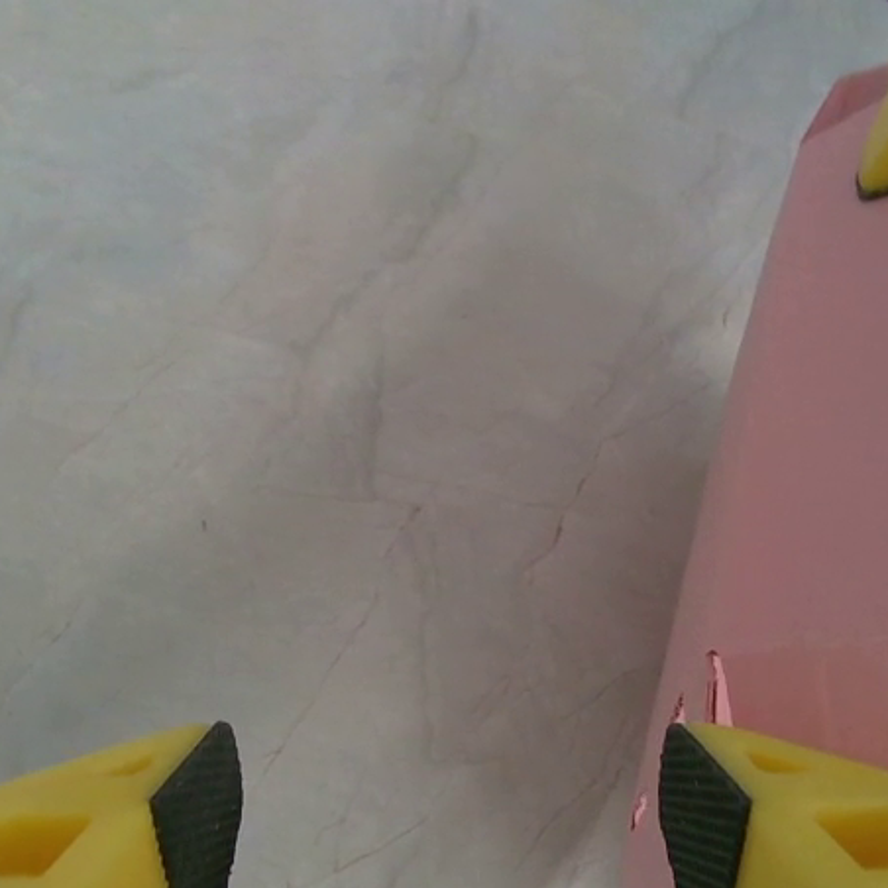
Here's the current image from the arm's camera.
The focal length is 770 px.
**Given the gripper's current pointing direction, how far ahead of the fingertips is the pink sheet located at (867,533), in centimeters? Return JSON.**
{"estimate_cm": 1.7}

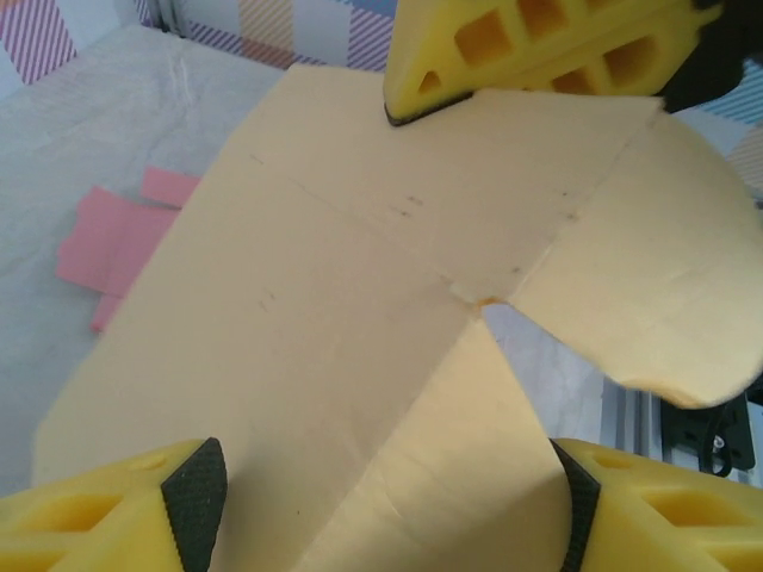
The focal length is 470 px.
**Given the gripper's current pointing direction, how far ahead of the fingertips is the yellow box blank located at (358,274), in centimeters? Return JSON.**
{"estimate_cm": 1.6}

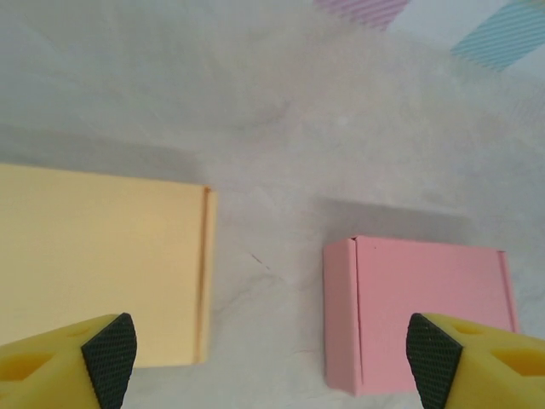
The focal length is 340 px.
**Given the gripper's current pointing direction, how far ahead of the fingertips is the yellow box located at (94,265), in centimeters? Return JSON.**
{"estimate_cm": 7.7}

